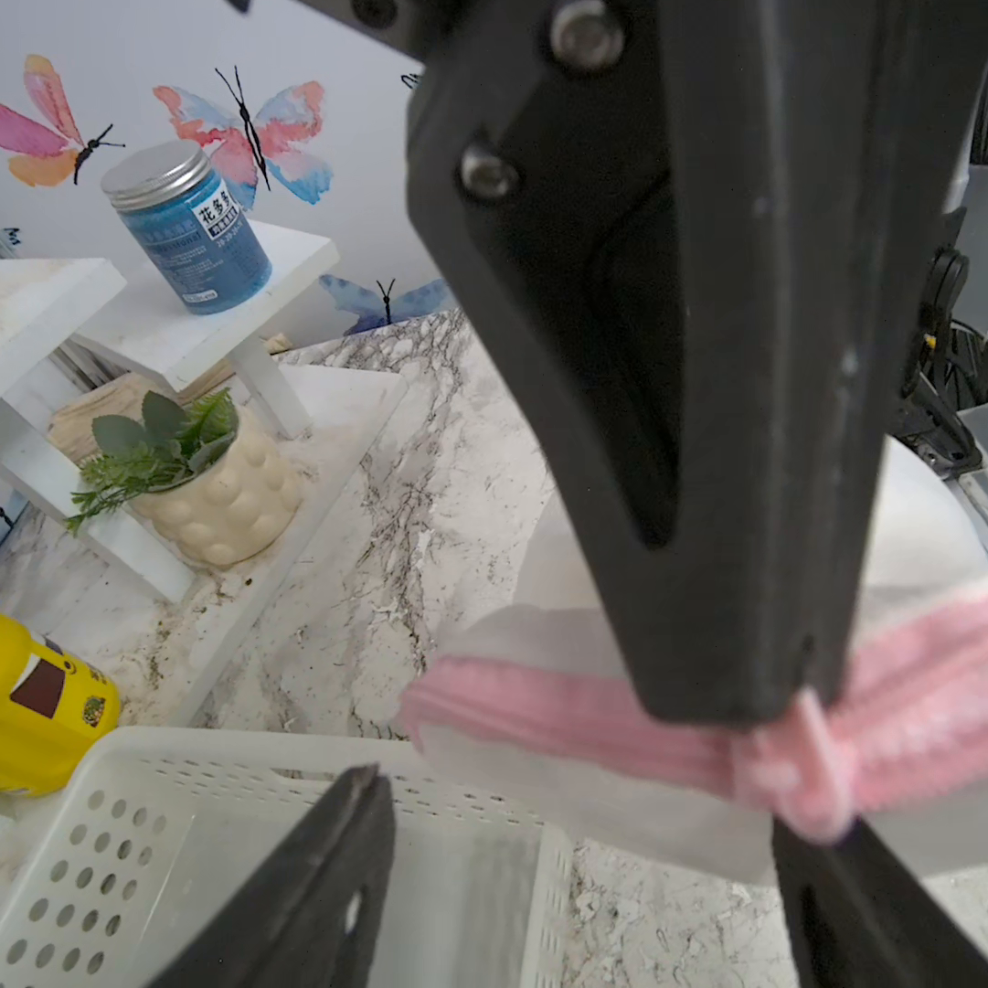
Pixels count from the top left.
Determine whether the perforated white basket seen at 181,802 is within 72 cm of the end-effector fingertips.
Yes

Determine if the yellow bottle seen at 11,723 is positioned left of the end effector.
Yes

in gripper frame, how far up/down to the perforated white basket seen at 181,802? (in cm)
down by 24.1

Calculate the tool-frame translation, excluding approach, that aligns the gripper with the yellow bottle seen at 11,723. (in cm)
left by 30.9 and down by 18.8

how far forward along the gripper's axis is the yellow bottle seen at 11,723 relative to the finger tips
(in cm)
17.5

